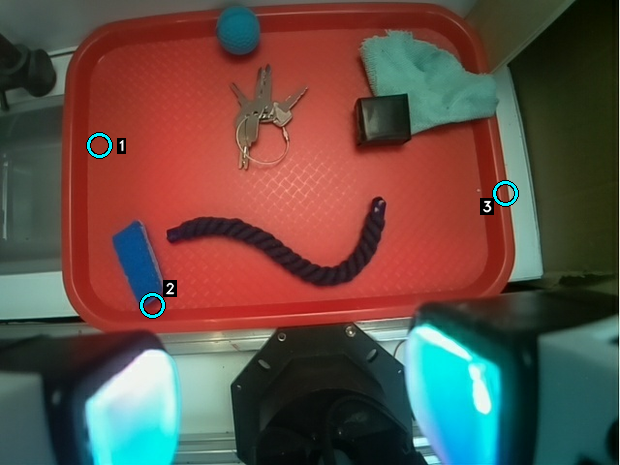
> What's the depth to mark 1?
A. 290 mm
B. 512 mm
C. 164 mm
A
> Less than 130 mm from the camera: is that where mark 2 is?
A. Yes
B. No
B
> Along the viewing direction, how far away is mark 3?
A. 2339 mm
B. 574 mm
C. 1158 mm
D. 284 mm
D
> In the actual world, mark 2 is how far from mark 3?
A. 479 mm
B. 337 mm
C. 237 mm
B
